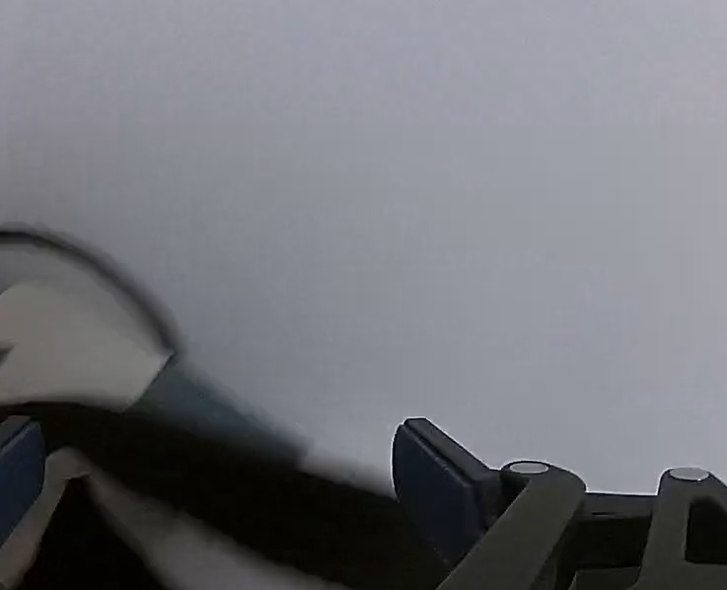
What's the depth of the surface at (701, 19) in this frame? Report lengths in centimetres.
24.0
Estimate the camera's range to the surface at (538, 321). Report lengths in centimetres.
32.0
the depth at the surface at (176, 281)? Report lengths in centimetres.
33.5
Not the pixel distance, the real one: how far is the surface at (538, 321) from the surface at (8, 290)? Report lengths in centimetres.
24.2
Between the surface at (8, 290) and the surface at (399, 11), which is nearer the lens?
surface at (399, 11)
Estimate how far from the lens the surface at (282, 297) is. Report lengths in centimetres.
33.1
